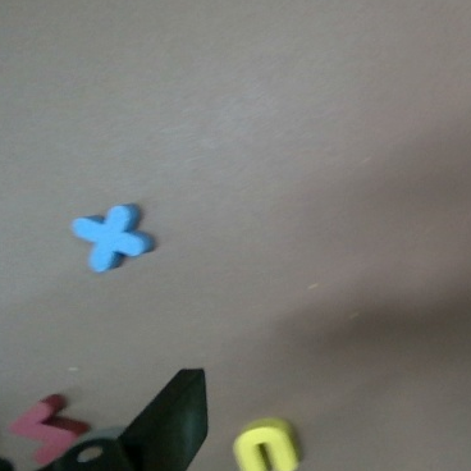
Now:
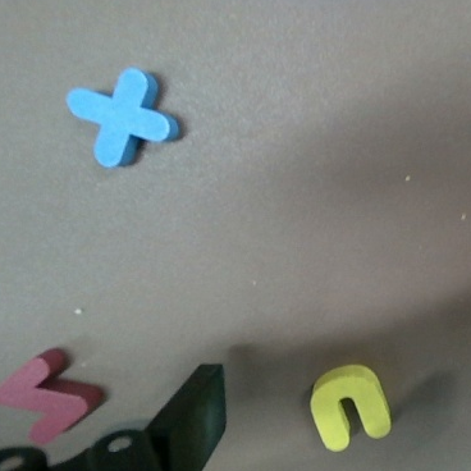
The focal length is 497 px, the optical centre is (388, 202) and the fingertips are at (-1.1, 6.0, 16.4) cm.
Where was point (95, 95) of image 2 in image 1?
[92, 223]
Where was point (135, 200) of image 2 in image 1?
[118, 293]
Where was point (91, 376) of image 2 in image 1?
[81, 415]
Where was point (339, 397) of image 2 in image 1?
[258, 442]
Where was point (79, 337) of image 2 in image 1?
[73, 386]
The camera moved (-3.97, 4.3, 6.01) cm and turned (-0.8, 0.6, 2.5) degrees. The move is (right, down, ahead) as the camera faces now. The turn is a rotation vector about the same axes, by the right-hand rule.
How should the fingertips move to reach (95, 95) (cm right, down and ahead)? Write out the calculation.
In image 1: (92, 223)
Lens distortion: small
Without the rotation = (92, 223) rotated by (0.8, -0.6, -2.5) degrees = (86, 229)
Shift in y = 229 - 95 = 134 px
Pixels from centre = 229 - 202 = 27 px
Depth = (focal length * move down - pixels from centre * move ahead) / shift = (497 * 4.3 - 27 * 6.01) / 134 = (2137.1 - 162.27) / 134 = 1974.83 / 134 = 14.7 cm
Right of the camera = (x - centre x) * depth / focal length = (95 - 388) * 14.7 / 497 = -8.7 cm
Down from the camera = (y - centre y) * depth / focal length = (95 - 202) * 14.7 / 497 = -3.2 cm
From the fingertips = (right, down, depth) - fingertips = (-8.7, -3.2, 14.7) - (-1.1, 6.0, 16.4) = (-7.6, -9.2, -1.7) cm
Between the fingers? no
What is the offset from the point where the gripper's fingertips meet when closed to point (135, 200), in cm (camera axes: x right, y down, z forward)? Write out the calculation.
In image 1: (118, 293)
Lens distortion: small
Without the rotation = (118, 293) rotated by (0.8, -0.6, -2.5) degrees = (116, 298)
Shift in y = 298 - 200 = 98 px
Pixels from centre = 298 - 202 = 96 px
Depth = (focal length * move down - pixels from centre * move ahead) / shift = (497 * 4.3 - 96 * 6.01) / 98 = (2137.1 - 576.96) / 98 = 1560.14 / 98 = 15.9 cm
Right of the camera = (x - centre x) * depth / focal length = (135 - 388) * 15.9 / 497 = -8.1 cm
Down from the camera = (y - centre y) * depth / focal length = (200 - 202) * 15.9 / 497 = -0.1 cm
From the fingertips = (right, down, depth) - fingertips = (-8.1, -0.1, 15.9) - (-1.1, 6.0, 16.4) = (-7.0, -6.1, -0.5) cm
Between the fingers? no
